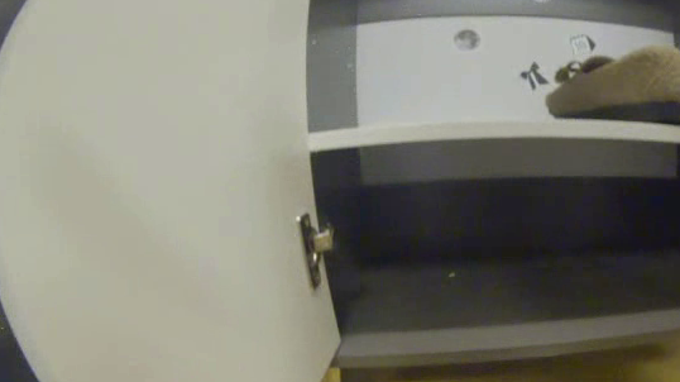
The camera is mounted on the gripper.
For this image, is the spot at pixel [492, 122] less than 100 mm away from the camera? Return a boolean.
Answer:
False
Measure the straight-line distance from the spot at pixel [492, 122] to the spot at pixel [607, 339]. (Unit: millimetres) Roughly is fine. Leave out the unit.
Answer:
225
How much distance separates the camera from the spot at pixel [607, 162] in millimetres? Roughly is fine. Leave out the unit.
Answer:
463
